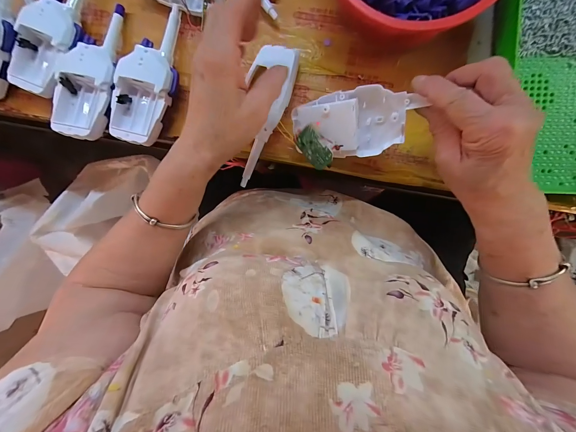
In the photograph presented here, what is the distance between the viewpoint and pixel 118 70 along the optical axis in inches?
11.22

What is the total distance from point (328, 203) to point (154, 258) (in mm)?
219

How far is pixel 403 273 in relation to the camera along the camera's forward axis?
21.7 cm

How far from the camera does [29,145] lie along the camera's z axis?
3.252 ft

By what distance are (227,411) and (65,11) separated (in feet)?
1.441

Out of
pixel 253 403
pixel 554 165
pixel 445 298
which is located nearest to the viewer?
pixel 253 403

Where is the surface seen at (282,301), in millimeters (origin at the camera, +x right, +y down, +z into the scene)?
(-4, 61, 176)

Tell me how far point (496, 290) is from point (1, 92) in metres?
0.623

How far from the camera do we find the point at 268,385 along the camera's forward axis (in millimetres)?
141

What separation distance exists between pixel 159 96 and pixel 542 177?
17.72 inches

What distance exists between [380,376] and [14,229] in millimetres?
935

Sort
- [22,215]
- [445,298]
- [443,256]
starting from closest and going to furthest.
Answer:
[445,298], [443,256], [22,215]

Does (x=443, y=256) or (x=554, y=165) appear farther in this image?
(x=443, y=256)

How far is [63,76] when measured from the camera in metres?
0.291

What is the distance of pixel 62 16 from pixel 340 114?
1.128 feet

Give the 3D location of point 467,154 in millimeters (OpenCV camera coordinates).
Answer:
(147, -50, 202)

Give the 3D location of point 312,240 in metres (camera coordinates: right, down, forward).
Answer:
(0.026, 0.027, 0.270)

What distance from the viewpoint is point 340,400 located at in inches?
5.61

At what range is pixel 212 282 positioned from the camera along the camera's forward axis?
0.191 metres

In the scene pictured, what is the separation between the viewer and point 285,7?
299mm

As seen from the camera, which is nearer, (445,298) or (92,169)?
(445,298)

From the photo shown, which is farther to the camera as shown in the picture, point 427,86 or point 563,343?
point 563,343

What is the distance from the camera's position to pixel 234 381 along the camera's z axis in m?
0.140
